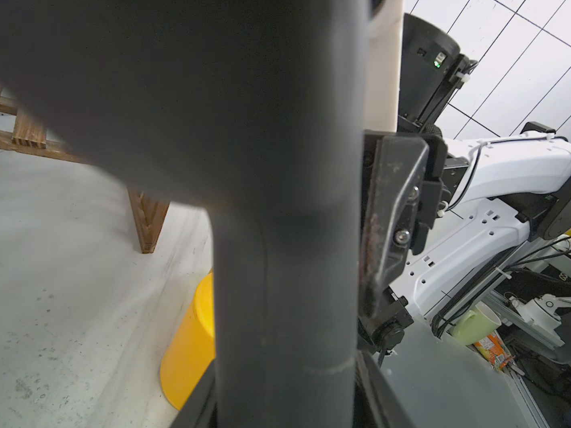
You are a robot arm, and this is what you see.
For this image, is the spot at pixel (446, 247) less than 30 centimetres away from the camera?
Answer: no
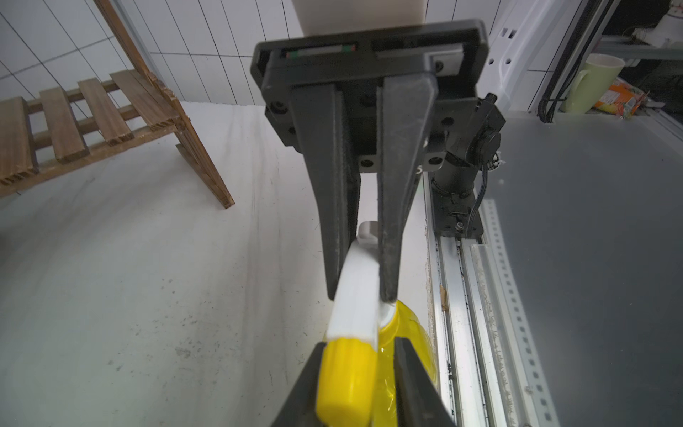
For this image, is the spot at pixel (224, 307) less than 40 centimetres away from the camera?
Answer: yes
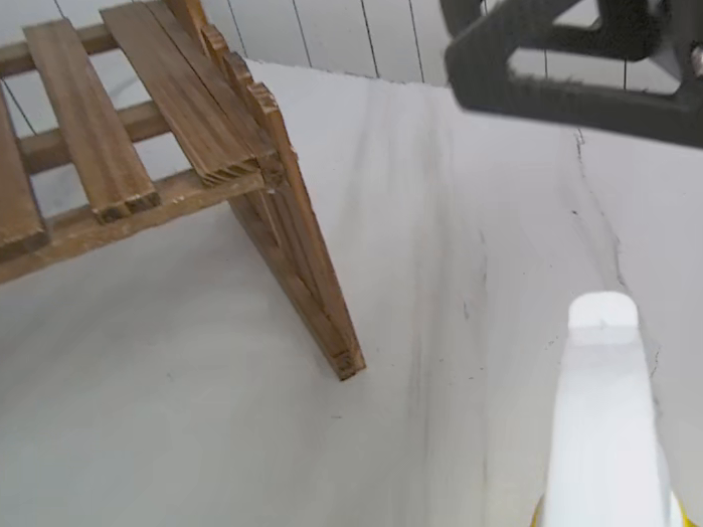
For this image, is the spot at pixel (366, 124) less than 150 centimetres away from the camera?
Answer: yes
